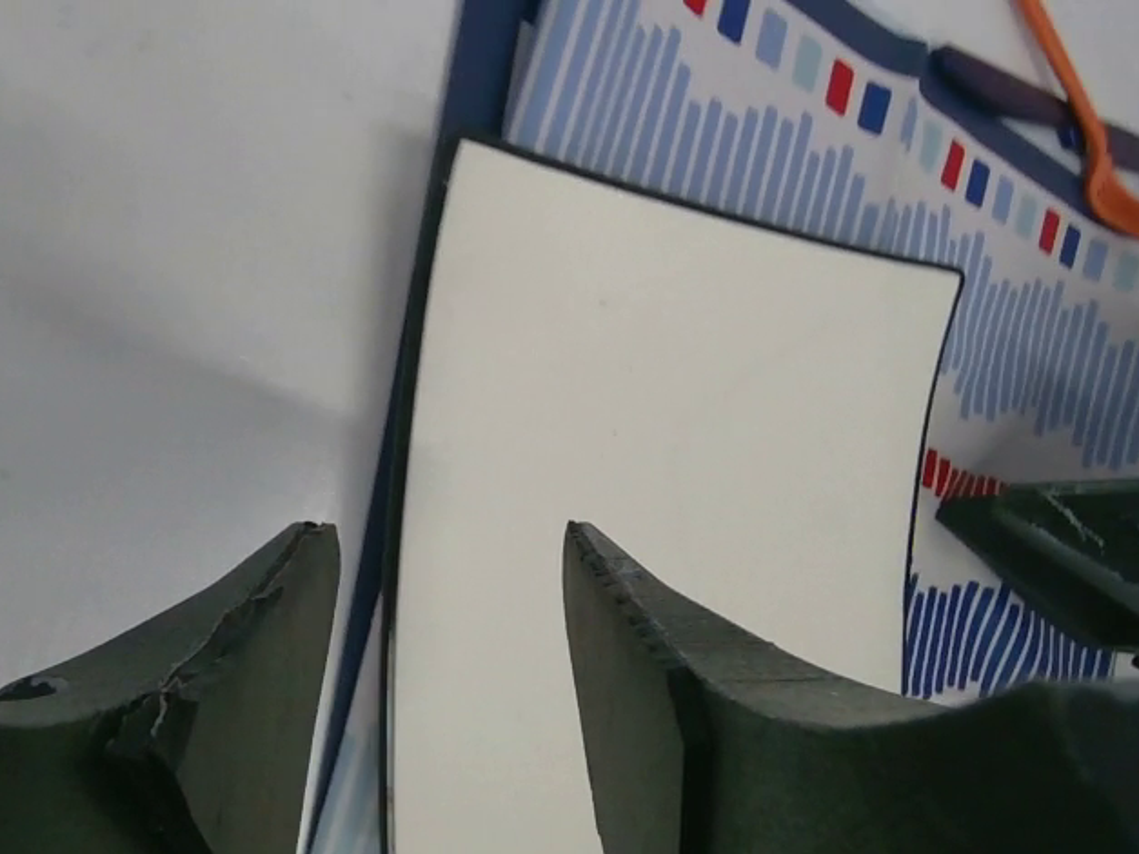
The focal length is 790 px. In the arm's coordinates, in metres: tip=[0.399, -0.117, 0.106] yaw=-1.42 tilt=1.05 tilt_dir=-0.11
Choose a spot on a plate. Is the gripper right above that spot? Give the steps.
Plate: at (691, 402)
Where the gripper would land: (322, 539)
Offset right in the image: about 0.131 m
Offset up in the image: about 0.049 m
Image right, in the arm's axes = (cos(yaw), sin(yaw)) = (cos(-1.42), sin(-1.42)) = (0.150, -0.989)
Image up, in the arm's axes = (-sin(yaw), cos(yaw)) = (0.989, 0.150)
Move = offset right * image right + offset up * image up = 0.131 * (0.150, -0.989) + 0.049 * (0.989, 0.150) = (0.068, -0.122) m
New position = tip + move = (0.399, -0.117) + (0.068, -0.122) = (0.467, -0.239) m
Length of the move = sqrt(0.068^2 + (-0.122)^2) = 0.140 m
Lined up (within 0.02 m)? 0.140 >= 0.02, so no
